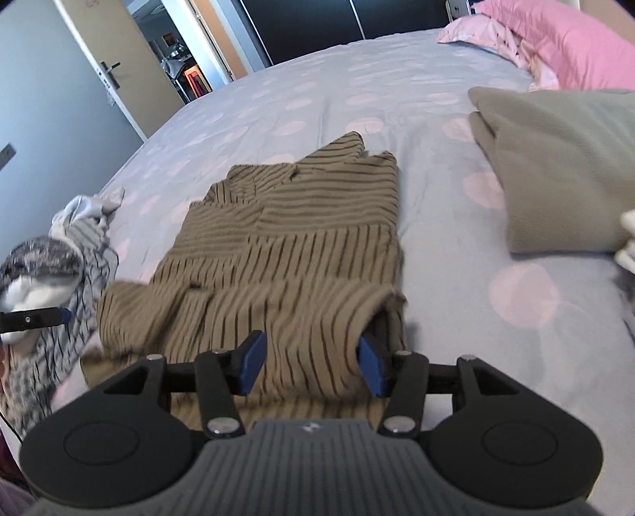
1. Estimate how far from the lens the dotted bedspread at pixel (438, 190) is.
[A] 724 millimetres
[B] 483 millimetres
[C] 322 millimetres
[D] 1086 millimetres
[C] 322 millimetres
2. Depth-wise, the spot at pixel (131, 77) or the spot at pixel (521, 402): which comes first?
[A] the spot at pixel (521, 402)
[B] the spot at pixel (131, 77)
[A] the spot at pixel (521, 402)
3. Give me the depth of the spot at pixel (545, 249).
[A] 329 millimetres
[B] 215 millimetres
[B] 215 millimetres
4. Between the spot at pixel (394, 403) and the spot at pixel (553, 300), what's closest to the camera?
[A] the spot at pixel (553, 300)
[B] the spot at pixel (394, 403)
[B] the spot at pixel (394, 403)
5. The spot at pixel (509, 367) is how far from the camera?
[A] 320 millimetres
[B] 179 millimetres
[B] 179 millimetres
